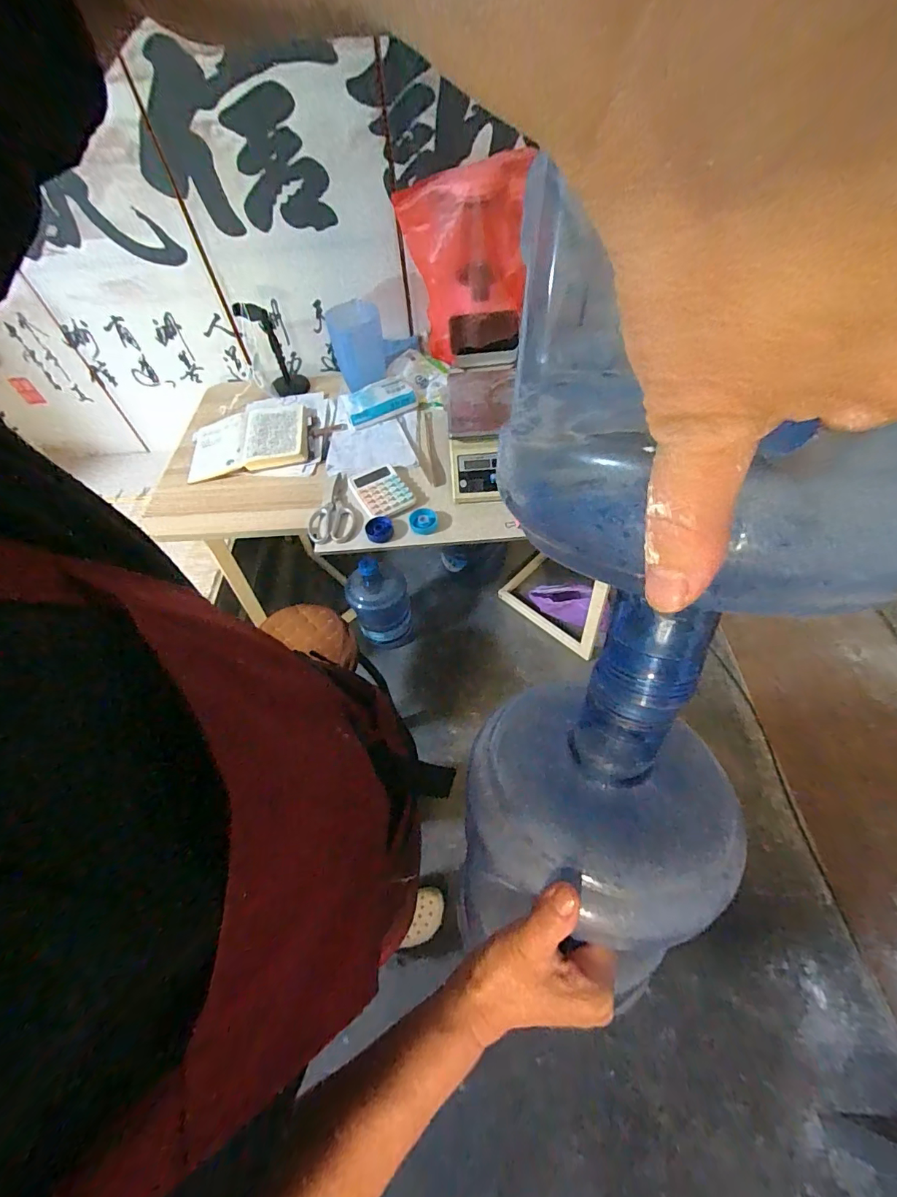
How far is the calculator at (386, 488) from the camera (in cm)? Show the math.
Edges: (358, 504), (409, 486)
Real size ≈ 11.7 cm
Size in pixels = √((409 - 358)² + (504 - 486)²) = 54 px
Focal length ≈ 450 px
Distance from the camera = focal length · real size / size in pixels = 450 · 11.7 / 54 = 97.5 cm
